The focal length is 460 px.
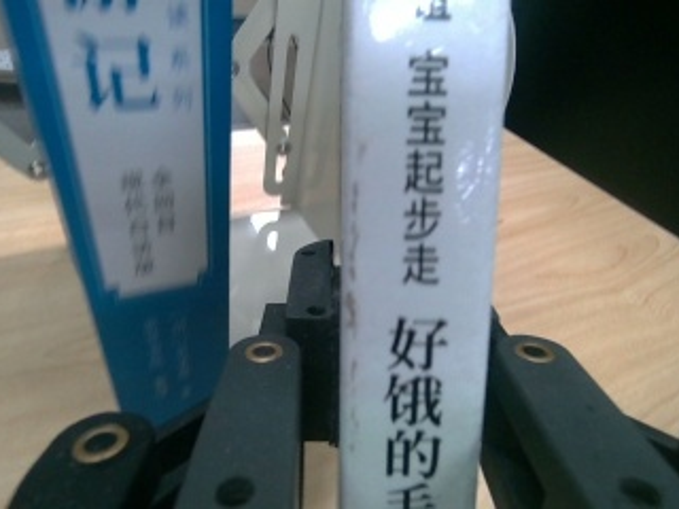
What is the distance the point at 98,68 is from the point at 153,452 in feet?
0.171

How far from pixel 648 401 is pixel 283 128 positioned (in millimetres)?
257

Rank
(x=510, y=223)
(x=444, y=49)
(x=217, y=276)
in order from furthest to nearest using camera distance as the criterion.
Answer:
1. (x=510, y=223)
2. (x=217, y=276)
3. (x=444, y=49)

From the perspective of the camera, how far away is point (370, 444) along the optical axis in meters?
0.065

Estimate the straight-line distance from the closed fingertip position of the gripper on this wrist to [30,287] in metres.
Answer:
0.205

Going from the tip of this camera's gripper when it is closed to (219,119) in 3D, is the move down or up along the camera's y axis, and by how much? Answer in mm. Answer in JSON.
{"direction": "up", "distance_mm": 28}

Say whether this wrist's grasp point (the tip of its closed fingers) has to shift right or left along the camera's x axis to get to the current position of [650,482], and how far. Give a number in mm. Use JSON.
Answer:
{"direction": "right", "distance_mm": 27}

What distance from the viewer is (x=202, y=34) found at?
2.51 inches

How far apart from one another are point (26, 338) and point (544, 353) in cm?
22.6

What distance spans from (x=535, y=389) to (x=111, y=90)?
0.239 ft

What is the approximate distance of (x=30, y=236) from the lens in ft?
0.850

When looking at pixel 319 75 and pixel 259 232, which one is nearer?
pixel 319 75

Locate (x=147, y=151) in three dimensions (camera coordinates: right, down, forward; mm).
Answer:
(-30, -16, 71)

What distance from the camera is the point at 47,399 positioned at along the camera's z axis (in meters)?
0.189

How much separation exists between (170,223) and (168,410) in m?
0.043

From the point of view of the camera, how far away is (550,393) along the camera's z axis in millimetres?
64

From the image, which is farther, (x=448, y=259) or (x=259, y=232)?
(x=259, y=232)

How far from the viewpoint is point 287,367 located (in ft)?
0.228

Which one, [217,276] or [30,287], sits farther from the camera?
[30,287]

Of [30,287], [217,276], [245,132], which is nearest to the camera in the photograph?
[217,276]

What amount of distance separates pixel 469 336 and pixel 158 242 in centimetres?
5.6

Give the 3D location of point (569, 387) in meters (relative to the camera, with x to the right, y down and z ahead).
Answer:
(0.032, 0.019, 0.066)

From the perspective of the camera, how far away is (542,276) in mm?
318

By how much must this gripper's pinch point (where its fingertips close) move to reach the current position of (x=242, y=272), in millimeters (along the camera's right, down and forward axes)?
(-62, 4, 152)

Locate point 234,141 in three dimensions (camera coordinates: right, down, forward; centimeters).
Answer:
(-8.8, -9.5, 38.1)

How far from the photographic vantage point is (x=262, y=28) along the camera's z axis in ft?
0.783

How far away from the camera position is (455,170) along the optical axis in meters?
0.056
